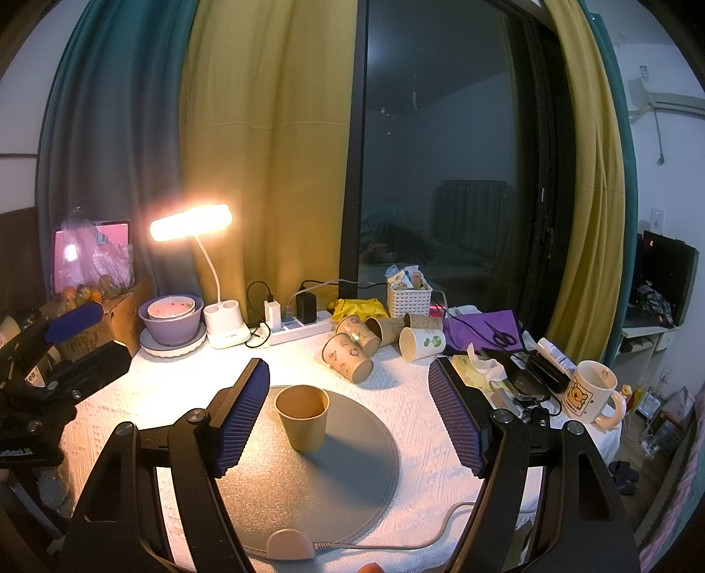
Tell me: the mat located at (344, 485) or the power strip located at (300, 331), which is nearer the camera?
The nearer one is the mat.
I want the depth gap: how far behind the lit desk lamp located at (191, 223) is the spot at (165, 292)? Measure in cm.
Estimated 20.2 centimeters.
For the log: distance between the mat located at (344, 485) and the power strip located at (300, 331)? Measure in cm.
That's roughly 40.4 centimeters.
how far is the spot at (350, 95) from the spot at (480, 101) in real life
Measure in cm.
Roughly 71.5 centimeters.
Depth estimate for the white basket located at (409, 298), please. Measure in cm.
Approximately 64.2 centimeters.
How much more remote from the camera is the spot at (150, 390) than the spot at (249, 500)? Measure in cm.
It's 15.1 centimeters deeper.
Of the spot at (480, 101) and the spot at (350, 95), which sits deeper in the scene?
The spot at (480, 101) is the farther one.
